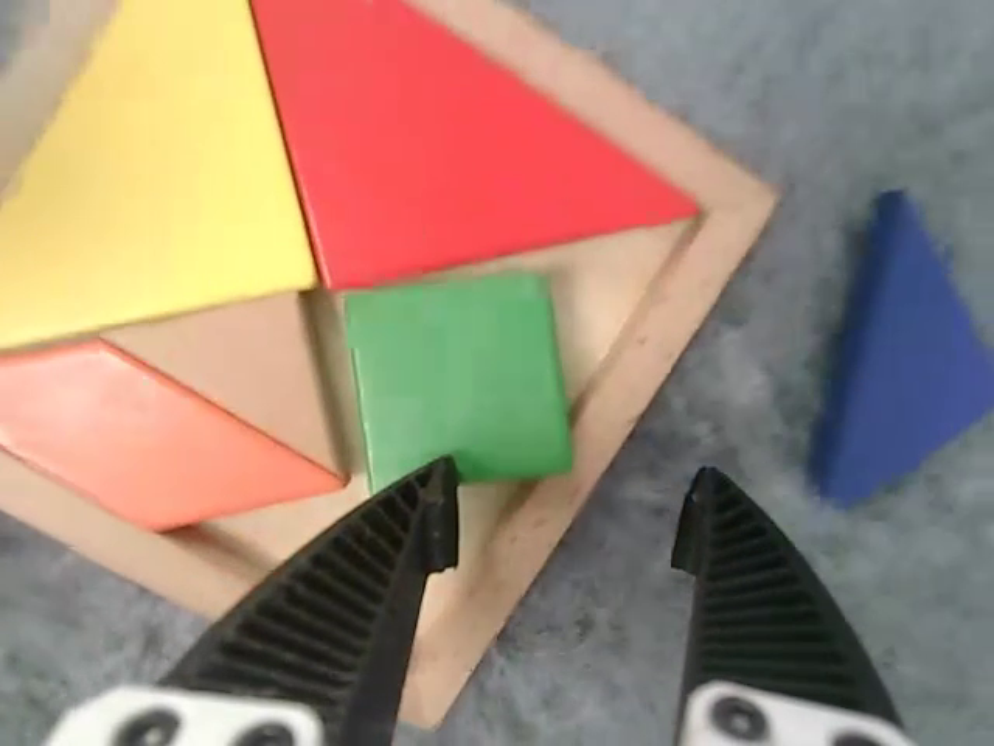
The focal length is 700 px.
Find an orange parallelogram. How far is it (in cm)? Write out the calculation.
Location: (157, 443)
Edge pixels: (116, 515), (190, 387)
Span in pixels = √((190 - 116)² + (515 - 387)²) = 148 px
Real span ≈ 2.7 cm
Distance from the camera = focal length · real span / span in pixels = 700 · 2.7 / 148 = 12.8 cm
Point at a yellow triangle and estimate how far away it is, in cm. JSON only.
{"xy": [157, 187], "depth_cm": 12.1}
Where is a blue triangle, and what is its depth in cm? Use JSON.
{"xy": [901, 375], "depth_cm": 13.9}
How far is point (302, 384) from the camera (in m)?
0.129
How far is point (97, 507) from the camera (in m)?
0.128
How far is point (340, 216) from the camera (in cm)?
12.6
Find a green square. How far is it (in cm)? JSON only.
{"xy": [454, 375], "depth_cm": 13.1}
